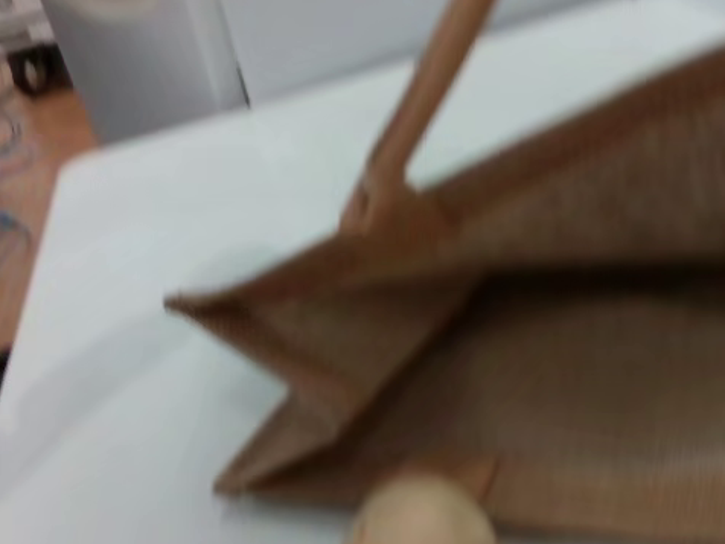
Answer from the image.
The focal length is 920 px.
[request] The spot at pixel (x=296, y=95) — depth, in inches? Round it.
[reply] 34 in
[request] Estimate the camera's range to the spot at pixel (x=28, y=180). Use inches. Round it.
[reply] 109 in
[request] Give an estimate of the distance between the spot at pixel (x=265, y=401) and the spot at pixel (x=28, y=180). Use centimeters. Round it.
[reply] 252 cm
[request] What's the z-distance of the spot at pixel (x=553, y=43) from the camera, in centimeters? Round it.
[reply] 84 cm
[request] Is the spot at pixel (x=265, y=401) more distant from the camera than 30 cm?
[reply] yes
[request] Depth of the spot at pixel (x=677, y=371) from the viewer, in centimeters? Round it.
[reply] 38 cm
